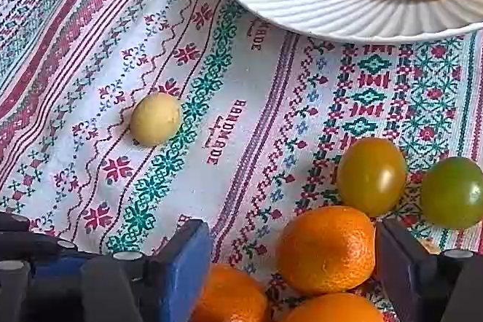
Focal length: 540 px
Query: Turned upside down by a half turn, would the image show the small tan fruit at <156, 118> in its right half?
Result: yes
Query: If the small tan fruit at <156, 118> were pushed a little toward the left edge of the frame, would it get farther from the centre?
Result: yes
